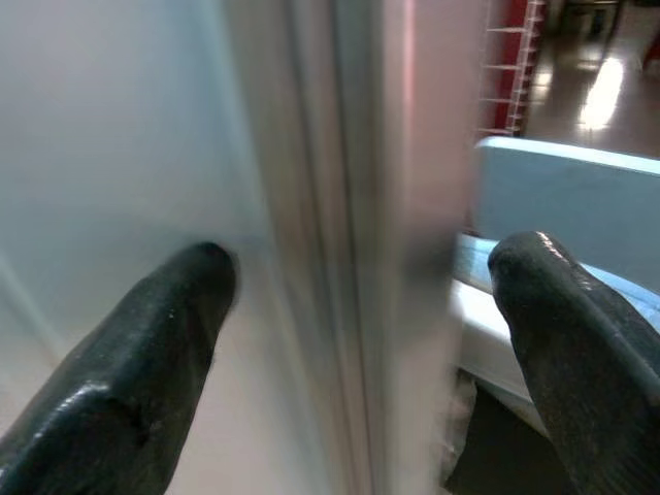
range to the point at (228,135) ... 3 inches
the point at (279,100) camera distance ... 3 inches
range to the point at (384,193) ... 3 inches
the point at (599,409) compared to the point at (35,233), nearer ... the point at (599,409)
depth at the point at (287,124) ... 3 inches
dist the point at (599,409) to the point at (287,124) ... 3 inches
